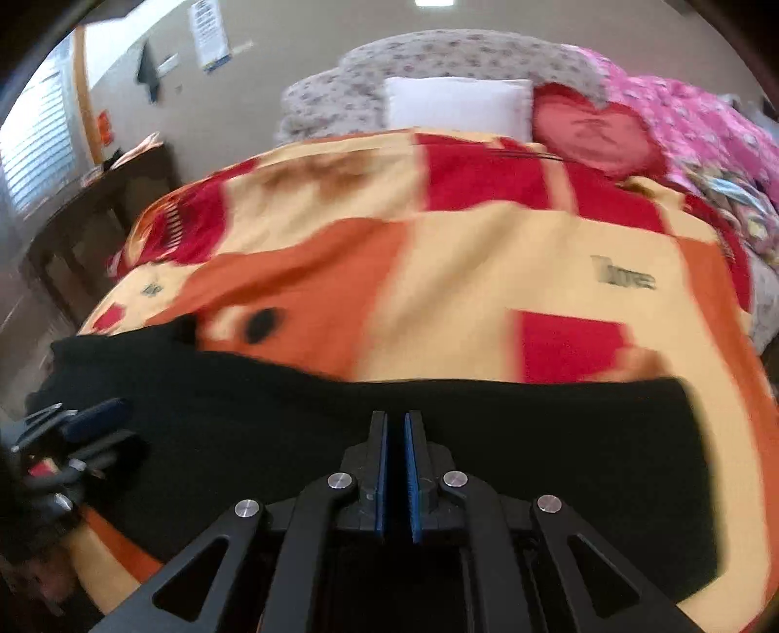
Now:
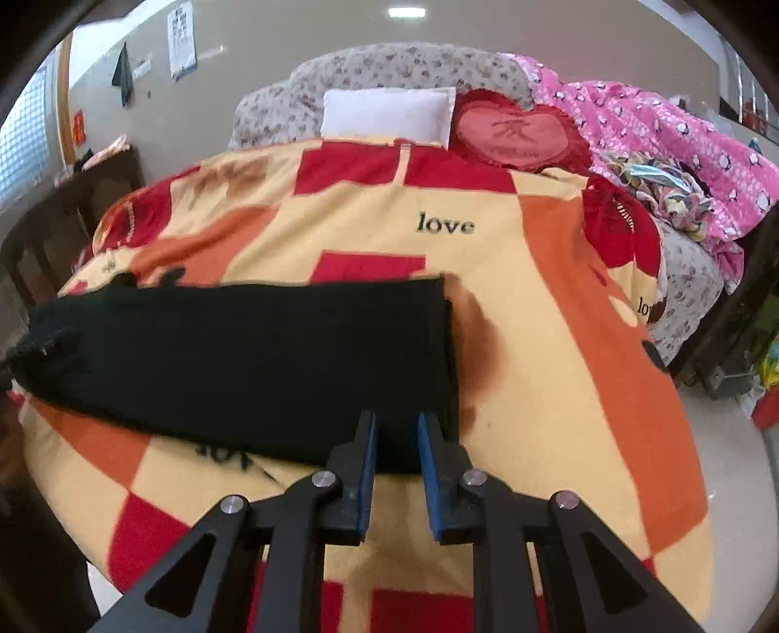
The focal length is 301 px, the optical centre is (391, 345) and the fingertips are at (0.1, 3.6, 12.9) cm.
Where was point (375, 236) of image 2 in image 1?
[566, 290]
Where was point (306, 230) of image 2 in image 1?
[477, 270]
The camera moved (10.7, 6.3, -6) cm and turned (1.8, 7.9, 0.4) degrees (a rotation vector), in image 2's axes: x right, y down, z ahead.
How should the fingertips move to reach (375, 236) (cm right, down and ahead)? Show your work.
In image 1: (566, 290)
Lens distortion: too large to triangulate
Estimated depth ≈ 25.3 cm
Right of the camera ≈ -1.4 cm
Down from the camera ≈ -9.6 cm
Offset = (right, down, depth) − fingertips = (-1.4, -9.6, 25.3) − (0.1, 3.6, 12.9) = (-1.5, -13.2, 12.4) cm
Between the fingers? no
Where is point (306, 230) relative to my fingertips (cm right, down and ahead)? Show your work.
In image 1: (477, 270)
Lens distortion: too large to triangulate
Estimated depth ≈ 25.4 cm
Right of the camera ≈ -7.9 cm
Down from the camera ≈ -10.6 cm
Offset = (right, down, depth) − fingertips = (-7.9, -10.6, 25.4) − (0.1, 3.6, 12.9) = (-8.0, -14.2, 12.5) cm
Between the fingers? no
